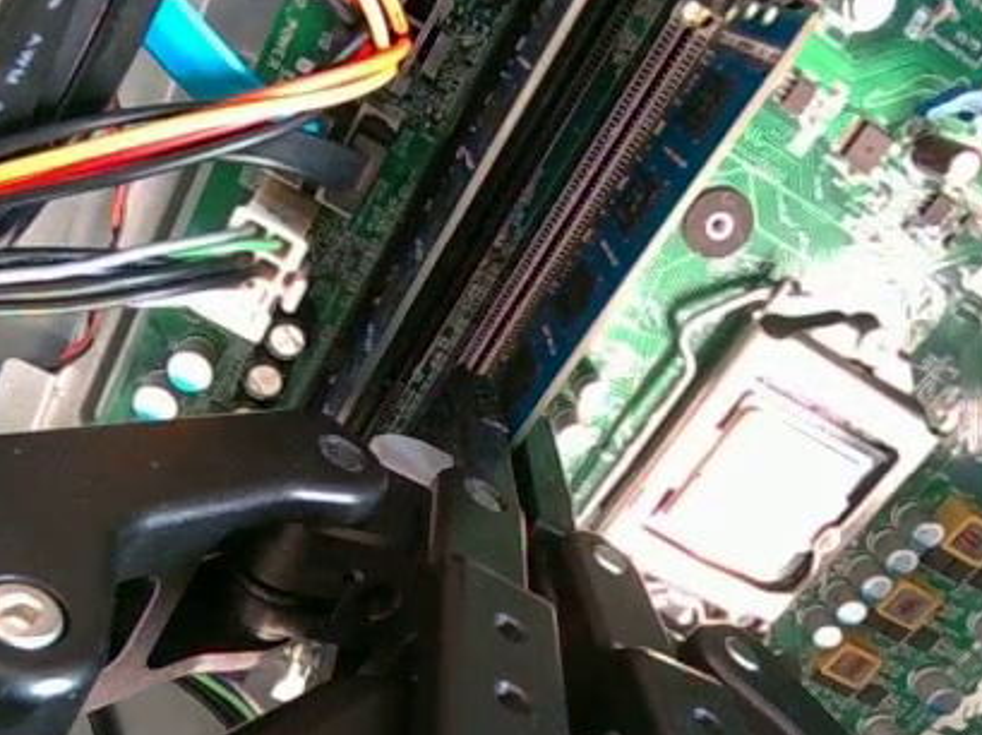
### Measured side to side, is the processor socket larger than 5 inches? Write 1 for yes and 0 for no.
0

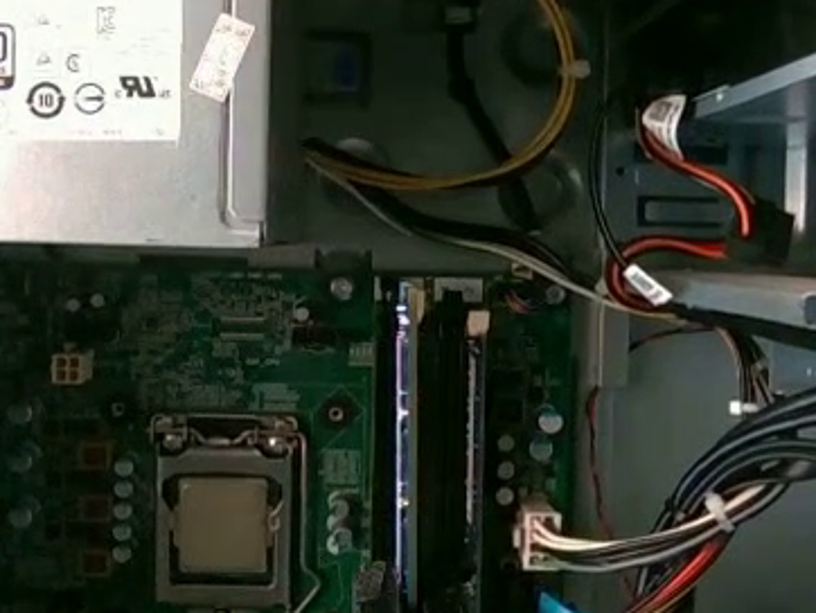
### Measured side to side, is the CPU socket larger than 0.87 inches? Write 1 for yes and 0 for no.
1

